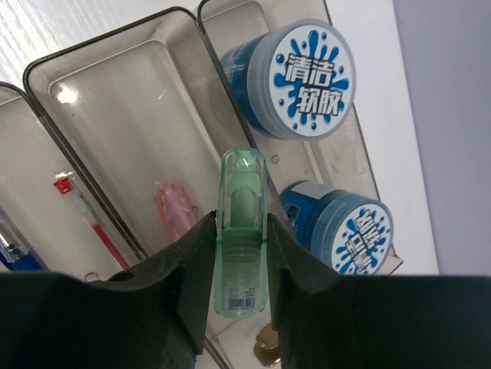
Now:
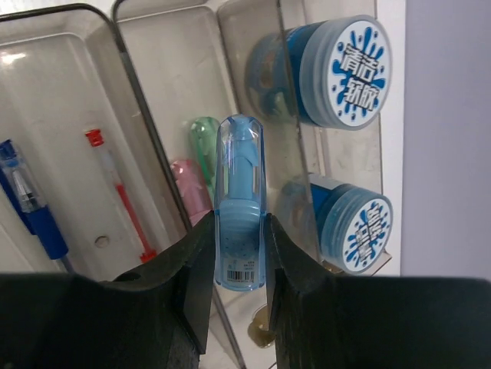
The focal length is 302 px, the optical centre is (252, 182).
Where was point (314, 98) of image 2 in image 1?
[265, 115]
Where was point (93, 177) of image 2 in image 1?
[72, 220]
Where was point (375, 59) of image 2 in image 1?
[329, 61]
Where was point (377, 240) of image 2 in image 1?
[377, 247]
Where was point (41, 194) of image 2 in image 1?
[22, 243]
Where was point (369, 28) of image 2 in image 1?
[313, 32]
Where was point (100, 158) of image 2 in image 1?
[72, 204]
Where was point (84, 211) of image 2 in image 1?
[68, 253]
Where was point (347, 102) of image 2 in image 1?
[303, 113]
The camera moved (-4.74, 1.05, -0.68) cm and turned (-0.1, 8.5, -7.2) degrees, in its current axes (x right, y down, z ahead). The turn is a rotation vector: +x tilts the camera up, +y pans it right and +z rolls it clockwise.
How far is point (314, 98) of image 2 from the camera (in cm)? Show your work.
In image 1: (265, 115)
Lens distortion: small
Corrected for the turn = (265, 115) rotated by (0.1, -8.5, 7.2) degrees = (229, 114)
Disparity in x = 229 - 314 = -85 px
Pixels from centre = 229 - 252 = -23 px
Depth = (focal length · move right - pixels from centre · move ahead) / disparity = (302 · (-4.74) - (-23) · (-0.68)) / (-85) = (-1431.48 - 15.64) / (-85) = -1447.12 / (-85) = 17.0 cm
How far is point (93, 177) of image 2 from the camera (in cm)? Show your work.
In image 1: (72, 220)
Lens distortion: small
Corrected for the turn = (72, 220) rotated by (0.1, -8.5, 7.2) degrees = (1, 195)
Disparity in x = 1 - 93 = -92 px
Pixels from centre = 1 - 252 = -251 px
Depth = (focal length · move right - pixels from centre · move ahead) / disparity = (302 · (-4.74) - (-251) · (-0.68)) / (-92) = (-1431.48 - 170.68) / (-92) = -1602.16 / (-92) = 17.4 cm
